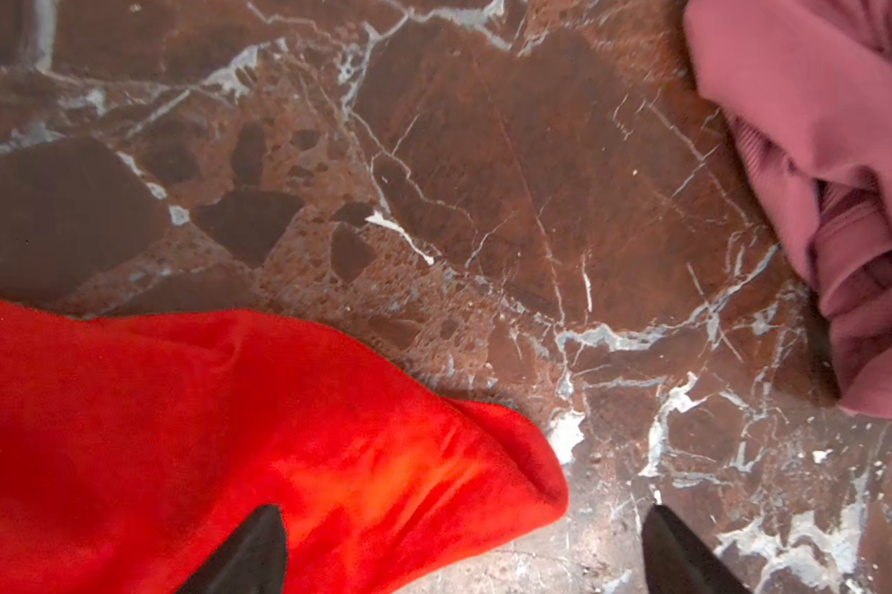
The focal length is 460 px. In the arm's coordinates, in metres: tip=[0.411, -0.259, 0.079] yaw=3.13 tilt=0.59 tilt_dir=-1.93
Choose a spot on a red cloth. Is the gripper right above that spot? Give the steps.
Red cloth: at (99, 467)
Going straight down, the gripper lands at: (428, 460)
Offset right in the picture ≈ -0.087 m
Offset up in the picture ≈ 0.006 m
Picture right, in the arm's axes = (cos(yaw), sin(yaw)) = (cos(3.13), sin(3.13)) = (-1.000, 0.012)
Picture up, in the arm's axes = (-sin(yaw), cos(yaw)) = (-0.012, -1.000)
Move = offset right * picture right + offset up * picture up = -0.087 * (-1.000, 0.012) + 0.006 * (-0.012, -1.000) = (0.087, -0.007) m
New position = tip + move = (0.411, -0.259) + (0.087, -0.007) = (0.498, -0.266) m
Length of the move = sqrt(0.087^2 + (-0.007)^2) = 0.087 m
Lined up (within 0.02 m)? 0.087 >= 0.02, so no
